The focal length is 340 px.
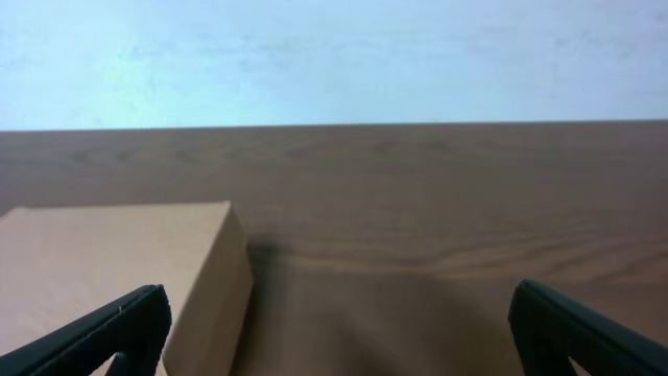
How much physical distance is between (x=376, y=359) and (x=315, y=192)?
0.765 feet

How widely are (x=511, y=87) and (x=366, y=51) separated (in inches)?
9.48

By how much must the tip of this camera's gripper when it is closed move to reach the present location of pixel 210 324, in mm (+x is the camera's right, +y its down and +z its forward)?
(-81, 58, 133)

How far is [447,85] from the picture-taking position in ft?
1.788

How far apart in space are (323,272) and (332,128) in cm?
32.3

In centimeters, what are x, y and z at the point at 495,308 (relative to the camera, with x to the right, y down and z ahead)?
(14.4, 10.7, 29.4)

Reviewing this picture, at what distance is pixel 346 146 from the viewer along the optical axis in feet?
1.798

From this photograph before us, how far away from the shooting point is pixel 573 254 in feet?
1.109

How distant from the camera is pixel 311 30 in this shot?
50.8 cm

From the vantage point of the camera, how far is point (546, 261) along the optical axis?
0.333m

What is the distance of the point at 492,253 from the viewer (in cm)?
34.6

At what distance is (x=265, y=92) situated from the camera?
57.5 centimetres

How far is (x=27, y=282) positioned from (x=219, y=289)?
0.120 metres

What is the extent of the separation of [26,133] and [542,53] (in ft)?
3.136

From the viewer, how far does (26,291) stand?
0.692ft

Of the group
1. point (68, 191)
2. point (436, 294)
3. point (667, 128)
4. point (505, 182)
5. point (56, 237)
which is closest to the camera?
point (56, 237)

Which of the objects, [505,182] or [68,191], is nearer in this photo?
[505,182]

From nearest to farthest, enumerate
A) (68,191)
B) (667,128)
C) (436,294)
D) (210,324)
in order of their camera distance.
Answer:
1. (210,324)
2. (436,294)
3. (68,191)
4. (667,128)

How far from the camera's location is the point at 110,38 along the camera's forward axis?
0.552 metres

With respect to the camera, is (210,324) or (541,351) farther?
(210,324)

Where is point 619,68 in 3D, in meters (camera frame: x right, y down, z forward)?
(0.440, -0.180, 0.511)

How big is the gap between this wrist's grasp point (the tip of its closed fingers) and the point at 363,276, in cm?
24.7

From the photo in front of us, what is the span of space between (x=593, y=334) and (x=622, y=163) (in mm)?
535

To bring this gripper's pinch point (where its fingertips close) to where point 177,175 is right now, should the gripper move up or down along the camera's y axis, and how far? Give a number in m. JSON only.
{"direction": "up", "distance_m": 0.051}

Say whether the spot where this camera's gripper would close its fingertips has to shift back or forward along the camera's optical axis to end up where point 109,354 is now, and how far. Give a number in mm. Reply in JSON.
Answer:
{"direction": "back", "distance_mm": 25}

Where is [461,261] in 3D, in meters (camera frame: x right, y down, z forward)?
(0.132, 0.076, 0.340)

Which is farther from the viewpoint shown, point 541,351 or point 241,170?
point 241,170
